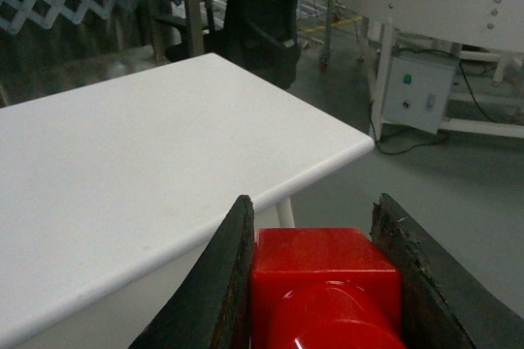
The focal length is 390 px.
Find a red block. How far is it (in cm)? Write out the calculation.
Location: (325, 283)
Opposite edges: (250, 288), (401, 288)
Apparent size = 401 - 250 = 151 px
True size ≈ 3.1 cm
Distance = focal length × true size / apparent size = 390 × 3.1 / 151 = 8.0 cm
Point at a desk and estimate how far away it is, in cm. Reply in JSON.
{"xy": [108, 175], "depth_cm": 54.2}
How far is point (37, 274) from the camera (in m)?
0.401
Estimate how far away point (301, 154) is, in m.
0.582
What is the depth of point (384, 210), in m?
0.089
